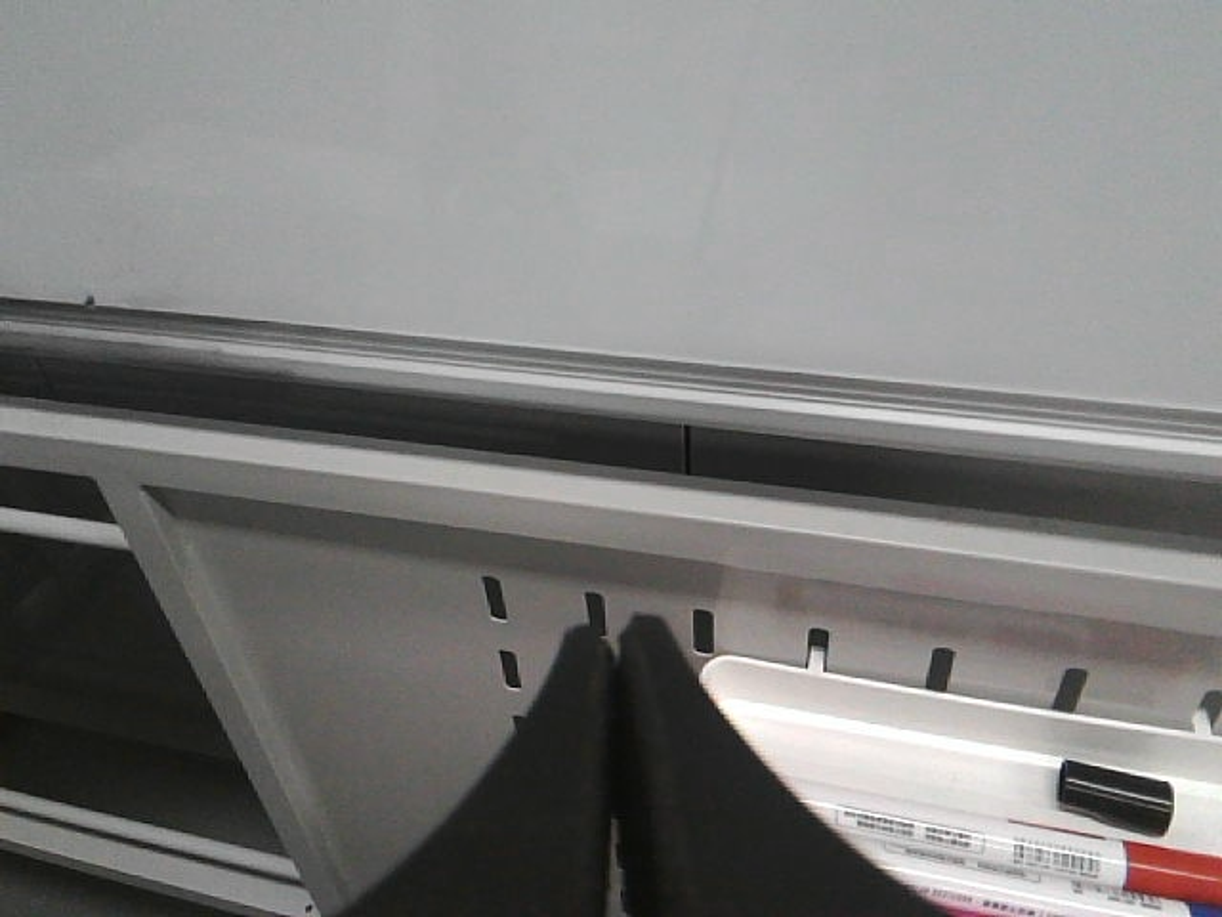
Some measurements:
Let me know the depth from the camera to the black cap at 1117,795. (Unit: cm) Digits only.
30.1

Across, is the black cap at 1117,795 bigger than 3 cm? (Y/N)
N.

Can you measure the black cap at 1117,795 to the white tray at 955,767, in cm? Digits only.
4.9

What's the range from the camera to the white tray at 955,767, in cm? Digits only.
32.0

